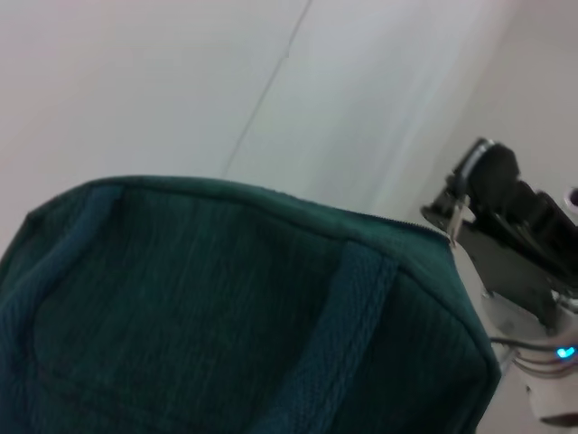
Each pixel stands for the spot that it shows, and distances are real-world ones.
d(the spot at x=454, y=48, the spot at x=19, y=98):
108.8 centimetres
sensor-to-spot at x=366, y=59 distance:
90.8 centimetres
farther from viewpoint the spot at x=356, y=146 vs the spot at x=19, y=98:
The spot at x=356, y=146
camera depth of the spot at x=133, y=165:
55.8 centimetres
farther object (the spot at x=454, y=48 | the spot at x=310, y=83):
The spot at x=454, y=48
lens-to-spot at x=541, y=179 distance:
151.6 centimetres
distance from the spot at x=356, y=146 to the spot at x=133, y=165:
58.7 centimetres
